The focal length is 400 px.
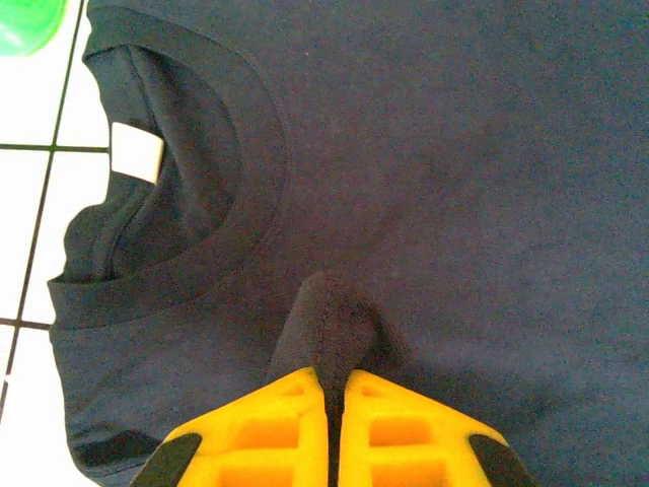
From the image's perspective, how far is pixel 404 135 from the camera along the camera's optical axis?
196mm

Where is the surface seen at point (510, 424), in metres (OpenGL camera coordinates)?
(0.080, -0.076, -0.169)

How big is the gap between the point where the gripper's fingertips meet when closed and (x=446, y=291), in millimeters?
103

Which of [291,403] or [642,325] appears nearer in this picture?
[291,403]

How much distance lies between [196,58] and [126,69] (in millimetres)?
40

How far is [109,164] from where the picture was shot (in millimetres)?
208

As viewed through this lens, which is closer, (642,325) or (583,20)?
(642,325)

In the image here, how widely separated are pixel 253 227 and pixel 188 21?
129 millimetres

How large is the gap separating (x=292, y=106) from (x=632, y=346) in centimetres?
19.0

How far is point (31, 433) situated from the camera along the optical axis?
0.206m

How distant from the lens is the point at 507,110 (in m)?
0.190

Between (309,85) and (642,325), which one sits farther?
(309,85)

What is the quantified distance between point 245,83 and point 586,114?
0.552 feet

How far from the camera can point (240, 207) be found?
19.9cm

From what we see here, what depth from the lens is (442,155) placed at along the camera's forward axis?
19.1cm

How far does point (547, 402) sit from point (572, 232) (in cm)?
7.4

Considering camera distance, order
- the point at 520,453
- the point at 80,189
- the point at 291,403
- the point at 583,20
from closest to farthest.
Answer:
1. the point at 291,403
2. the point at 520,453
3. the point at 583,20
4. the point at 80,189

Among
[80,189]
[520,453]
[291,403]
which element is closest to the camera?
[291,403]

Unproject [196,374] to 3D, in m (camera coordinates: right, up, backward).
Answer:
(-0.060, -0.061, -0.188)

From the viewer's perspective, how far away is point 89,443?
0.187 meters

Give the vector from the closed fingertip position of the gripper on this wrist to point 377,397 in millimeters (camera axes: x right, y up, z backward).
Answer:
(9, 5, 16)

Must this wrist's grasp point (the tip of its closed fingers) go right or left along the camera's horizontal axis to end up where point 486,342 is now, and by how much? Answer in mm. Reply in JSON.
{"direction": "right", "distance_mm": 70}

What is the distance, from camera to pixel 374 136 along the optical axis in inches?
7.81

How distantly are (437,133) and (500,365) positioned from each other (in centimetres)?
11.0

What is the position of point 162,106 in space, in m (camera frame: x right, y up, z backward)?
(-0.086, 0.076, -0.216)

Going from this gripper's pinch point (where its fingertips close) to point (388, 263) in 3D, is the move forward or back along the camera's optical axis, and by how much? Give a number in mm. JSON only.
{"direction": "forward", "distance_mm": 93}

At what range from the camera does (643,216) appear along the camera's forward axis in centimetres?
17.3
